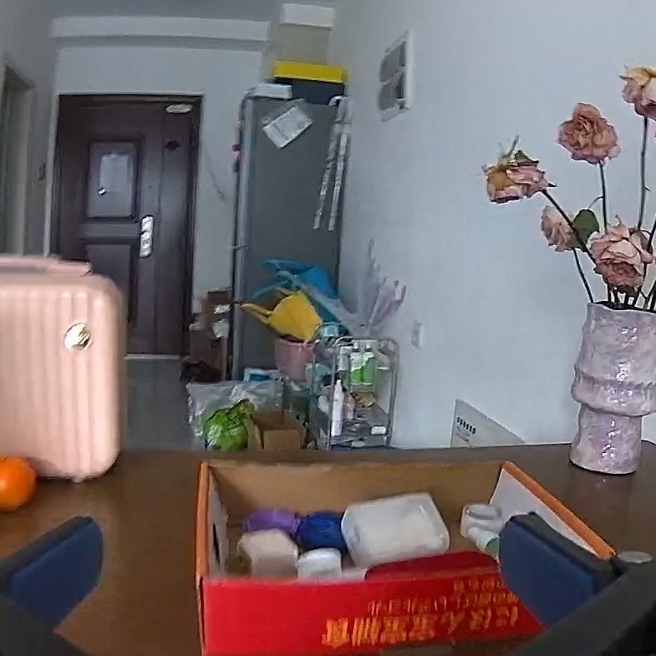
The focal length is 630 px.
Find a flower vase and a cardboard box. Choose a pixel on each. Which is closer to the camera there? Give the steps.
Flower vase: at (615, 388), depth: about 80.1 cm
Cardboard box: at (276, 429), depth: about 266.5 cm
Compare the depths: 80.1 < 266.5
Answer: flower vase
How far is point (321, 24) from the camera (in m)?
3.634
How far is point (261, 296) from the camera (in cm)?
321.3
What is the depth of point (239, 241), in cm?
330.2
